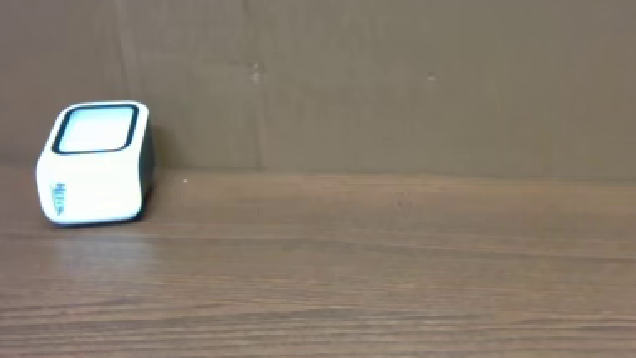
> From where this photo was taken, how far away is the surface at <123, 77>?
~0.647 m
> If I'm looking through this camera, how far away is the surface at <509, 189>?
~0.578 m
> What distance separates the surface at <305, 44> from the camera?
~0.594 m
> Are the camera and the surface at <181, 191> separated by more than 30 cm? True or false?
true
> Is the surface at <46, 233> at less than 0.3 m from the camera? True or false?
false
